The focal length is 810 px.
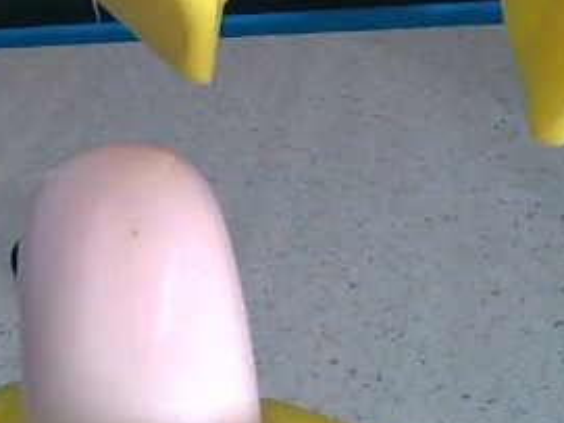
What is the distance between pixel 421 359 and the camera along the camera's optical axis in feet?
1.25

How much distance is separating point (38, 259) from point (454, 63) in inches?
21.56

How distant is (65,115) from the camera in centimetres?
60.1

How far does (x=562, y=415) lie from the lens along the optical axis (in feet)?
1.15

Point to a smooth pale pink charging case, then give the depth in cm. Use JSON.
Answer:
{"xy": [138, 359], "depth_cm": 6.2}

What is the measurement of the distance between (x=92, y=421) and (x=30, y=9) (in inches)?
30.59

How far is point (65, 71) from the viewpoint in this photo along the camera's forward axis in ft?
2.19

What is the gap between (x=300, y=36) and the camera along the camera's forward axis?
2.142ft

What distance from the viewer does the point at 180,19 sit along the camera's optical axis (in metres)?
0.09

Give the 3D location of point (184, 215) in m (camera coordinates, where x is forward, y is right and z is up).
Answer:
(0.070, -0.009, 0.000)

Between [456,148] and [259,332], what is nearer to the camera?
[259,332]

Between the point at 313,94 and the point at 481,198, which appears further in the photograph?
the point at 313,94

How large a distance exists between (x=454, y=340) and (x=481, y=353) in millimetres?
13

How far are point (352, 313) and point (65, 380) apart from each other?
13.75 inches

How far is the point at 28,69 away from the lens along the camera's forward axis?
2.221 ft

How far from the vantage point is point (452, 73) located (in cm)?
57.6

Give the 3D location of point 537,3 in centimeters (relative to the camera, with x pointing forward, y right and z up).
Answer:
(10.6, 3.1, 2.6)

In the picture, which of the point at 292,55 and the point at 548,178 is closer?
the point at 548,178
